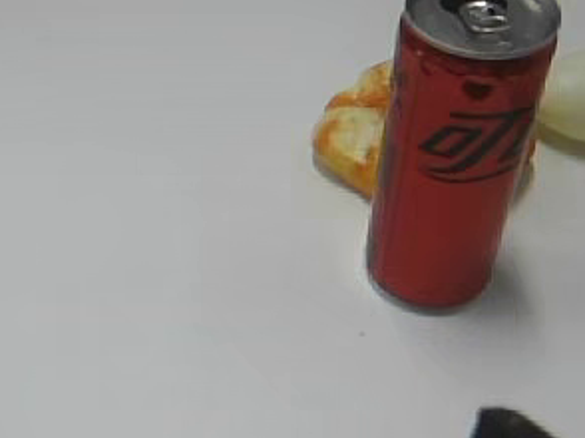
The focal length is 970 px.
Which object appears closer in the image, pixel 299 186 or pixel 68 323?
pixel 68 323

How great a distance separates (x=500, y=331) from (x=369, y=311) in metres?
0.06

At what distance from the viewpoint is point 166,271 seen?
45.5 centimetres

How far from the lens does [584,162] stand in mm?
517

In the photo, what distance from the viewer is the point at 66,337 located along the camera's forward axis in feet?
1.40

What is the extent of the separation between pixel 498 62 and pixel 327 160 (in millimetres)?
154

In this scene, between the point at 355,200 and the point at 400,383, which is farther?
the point at 355,200

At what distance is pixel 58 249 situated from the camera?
1.515 feet

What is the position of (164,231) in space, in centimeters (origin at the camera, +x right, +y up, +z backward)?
(-6.3, -0.6, -47.3)

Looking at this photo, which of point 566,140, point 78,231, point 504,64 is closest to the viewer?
point 504,64

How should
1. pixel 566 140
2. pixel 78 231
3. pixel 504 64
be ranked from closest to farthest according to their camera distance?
pixel 504 64 → pixel 78 231 → pixel 566 140

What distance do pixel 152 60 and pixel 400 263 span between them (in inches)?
8.50

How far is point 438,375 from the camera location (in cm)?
42.2

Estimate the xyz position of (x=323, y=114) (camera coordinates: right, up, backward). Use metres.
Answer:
(0.016, 0.057, -0.538)

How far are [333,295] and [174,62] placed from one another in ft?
0.63

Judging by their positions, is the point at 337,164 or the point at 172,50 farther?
the point at 172,50

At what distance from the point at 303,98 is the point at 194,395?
203 millimetres

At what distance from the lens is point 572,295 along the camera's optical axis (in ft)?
1.50

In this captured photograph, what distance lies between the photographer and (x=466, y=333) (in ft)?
1.44

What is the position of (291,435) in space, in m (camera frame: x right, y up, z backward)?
(-0.001, -0.087, -0.398)

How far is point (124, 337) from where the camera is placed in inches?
16.82

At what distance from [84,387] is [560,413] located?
195mm

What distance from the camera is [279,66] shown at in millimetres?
566
